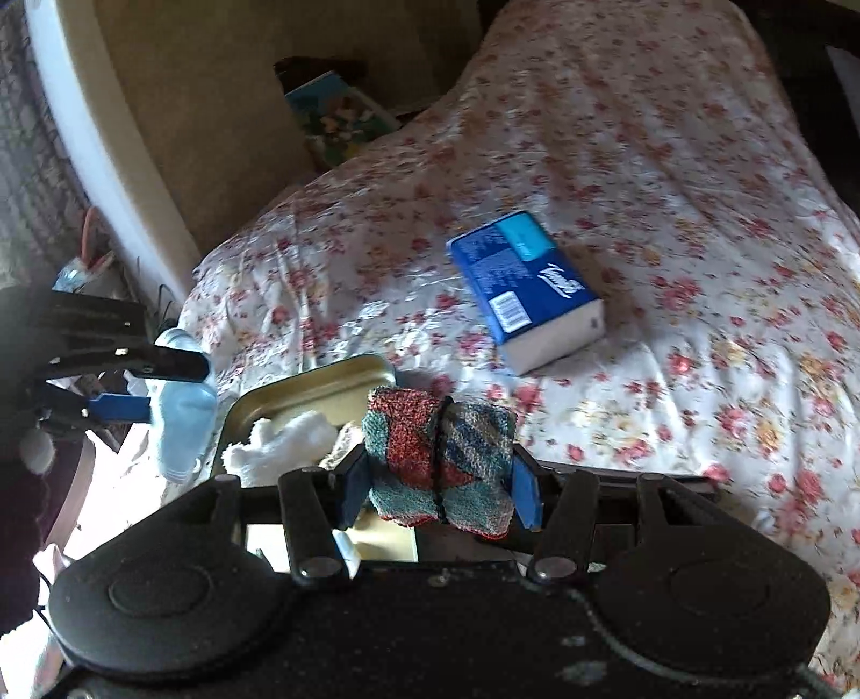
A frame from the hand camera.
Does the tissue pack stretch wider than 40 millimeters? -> yes
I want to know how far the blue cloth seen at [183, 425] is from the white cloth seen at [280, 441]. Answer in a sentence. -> I get 154 millimeters.
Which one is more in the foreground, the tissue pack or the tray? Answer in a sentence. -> The closer one is the tissue pack.
